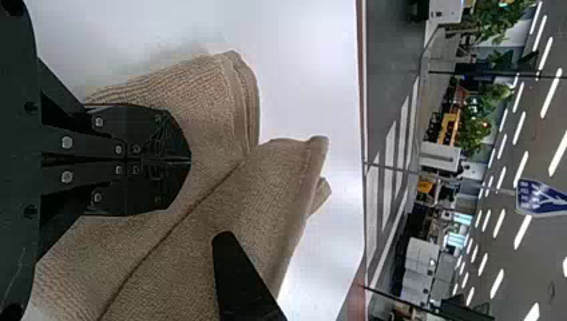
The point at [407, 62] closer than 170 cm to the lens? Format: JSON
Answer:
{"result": false}
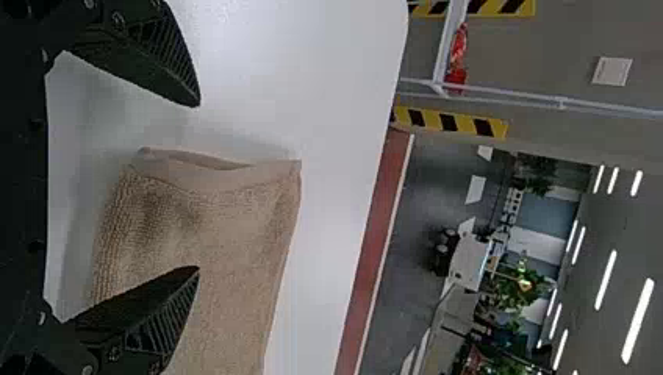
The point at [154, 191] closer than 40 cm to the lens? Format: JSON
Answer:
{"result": true}
